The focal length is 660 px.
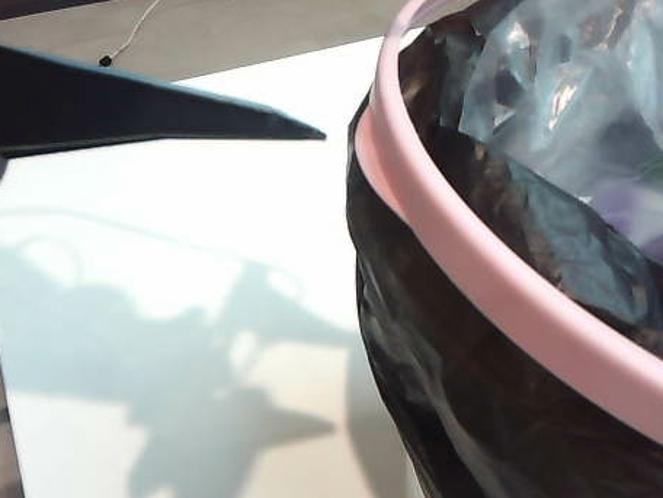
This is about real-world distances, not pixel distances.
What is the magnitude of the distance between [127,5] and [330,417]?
2524mm

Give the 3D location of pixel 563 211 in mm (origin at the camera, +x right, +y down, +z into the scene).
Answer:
(54, -9, 153)

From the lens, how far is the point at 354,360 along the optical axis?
1.510 feet

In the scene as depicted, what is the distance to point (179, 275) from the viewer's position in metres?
0.523

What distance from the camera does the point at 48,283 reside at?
0.518 m

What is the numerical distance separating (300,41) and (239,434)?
2140mm

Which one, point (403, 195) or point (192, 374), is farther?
point (192, 374)

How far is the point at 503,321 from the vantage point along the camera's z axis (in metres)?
0.140

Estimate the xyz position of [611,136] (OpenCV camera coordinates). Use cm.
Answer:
(7.4, -3.0, 17.2)

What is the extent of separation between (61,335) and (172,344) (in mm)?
79

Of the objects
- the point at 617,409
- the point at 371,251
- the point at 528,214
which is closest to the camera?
the point at 617,409

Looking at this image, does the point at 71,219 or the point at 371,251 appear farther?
the point at 71,219

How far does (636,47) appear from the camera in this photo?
0.545ft

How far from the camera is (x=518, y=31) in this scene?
16.5 cm

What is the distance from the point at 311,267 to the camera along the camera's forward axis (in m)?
0.529

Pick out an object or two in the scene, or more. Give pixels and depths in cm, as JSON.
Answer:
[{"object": "smooth white bench", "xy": [179, 283], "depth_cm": 51.6}, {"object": "glossy black garbage bag", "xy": [499, 411], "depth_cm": 15.0}]

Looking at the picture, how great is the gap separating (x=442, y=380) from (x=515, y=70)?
0.263 ft

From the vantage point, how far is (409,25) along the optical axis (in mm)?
212
